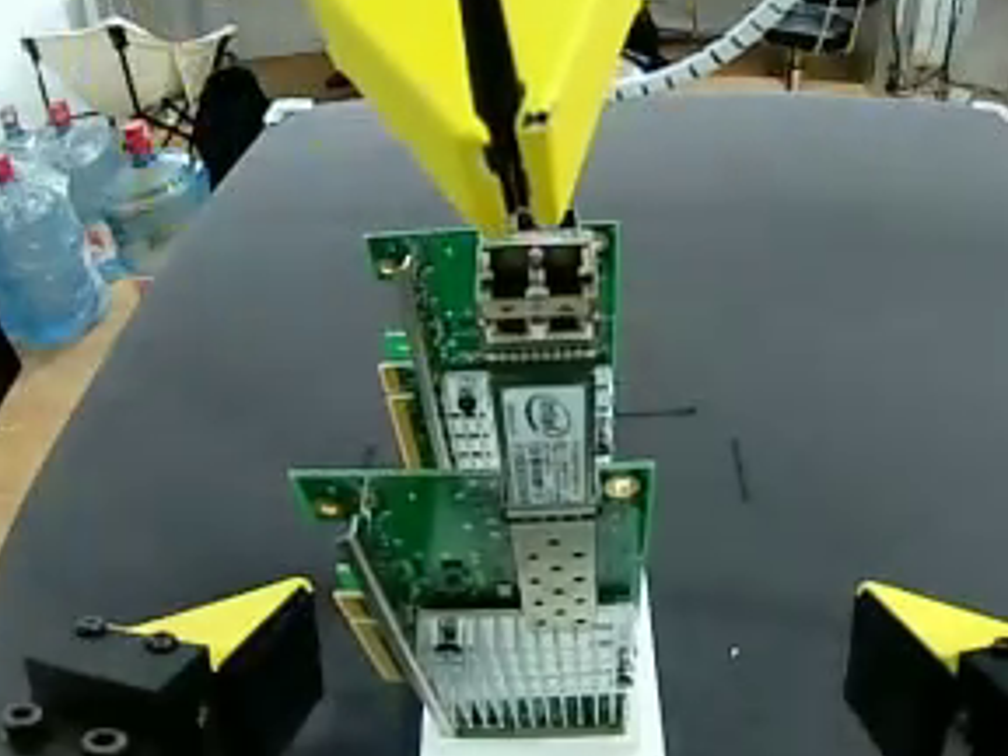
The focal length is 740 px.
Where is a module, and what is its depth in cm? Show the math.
Location: (488, 554)
Opposite edges: (292, 479), (652, 479)
Apparent size = 652 − 292 = 360 px
Real size ≈ 6.6 cm
Depth = focal length × real size / apparent size = 740 × 6.6 / 360 = 13.6 cm
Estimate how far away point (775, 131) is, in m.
0.560
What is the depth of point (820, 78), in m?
2.583
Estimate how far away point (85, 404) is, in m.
0.339
